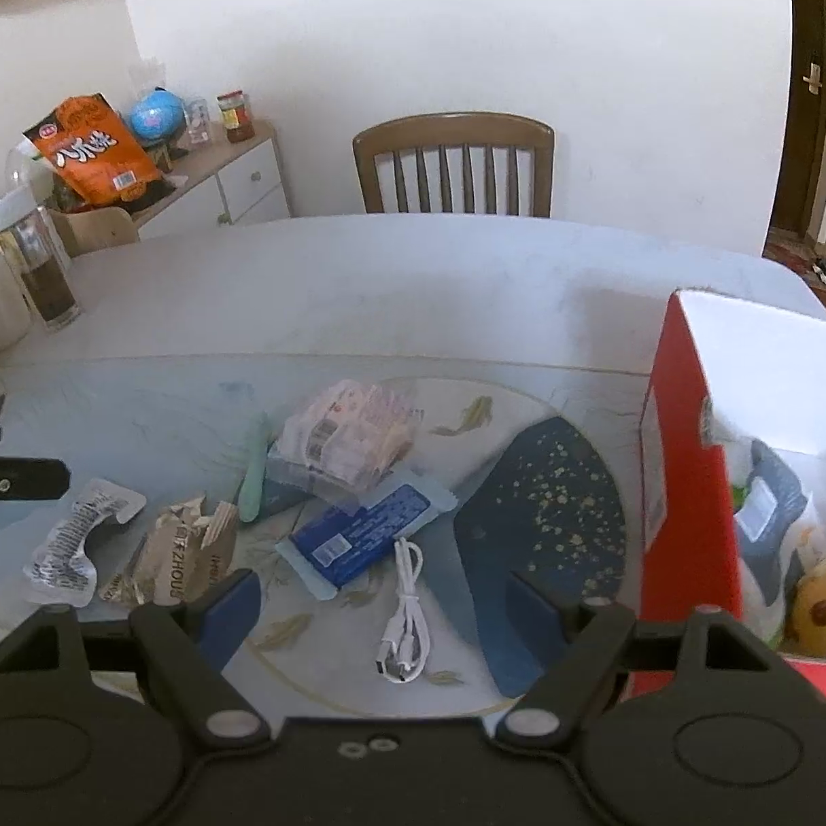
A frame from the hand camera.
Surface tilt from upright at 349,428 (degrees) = 82
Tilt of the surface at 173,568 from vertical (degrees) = 76
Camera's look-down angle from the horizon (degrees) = 44
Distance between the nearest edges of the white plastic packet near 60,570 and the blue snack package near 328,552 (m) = 0.123
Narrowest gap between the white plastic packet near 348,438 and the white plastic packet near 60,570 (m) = 0.103
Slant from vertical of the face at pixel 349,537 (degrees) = 89
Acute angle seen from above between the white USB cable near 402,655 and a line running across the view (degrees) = 80
